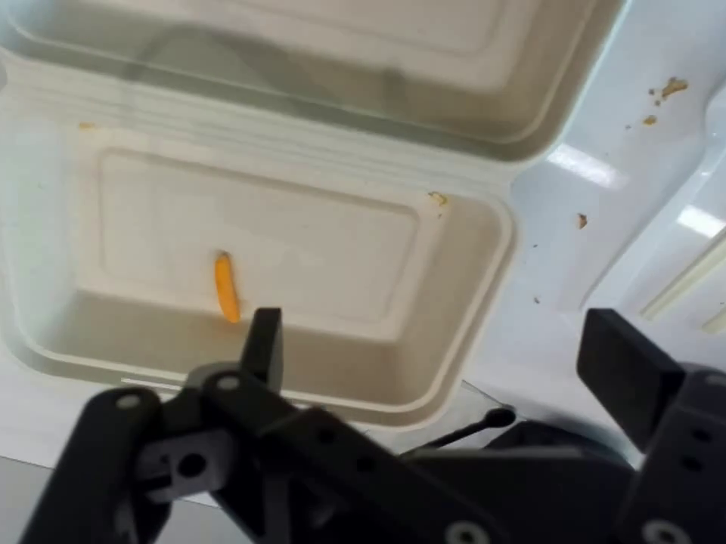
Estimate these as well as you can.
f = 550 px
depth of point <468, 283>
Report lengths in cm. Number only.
28.1

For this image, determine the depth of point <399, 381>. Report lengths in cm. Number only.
33.2

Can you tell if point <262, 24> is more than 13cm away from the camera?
yes

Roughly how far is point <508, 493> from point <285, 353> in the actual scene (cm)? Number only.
25.5

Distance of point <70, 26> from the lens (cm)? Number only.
20.9

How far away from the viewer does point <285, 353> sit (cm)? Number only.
33.4

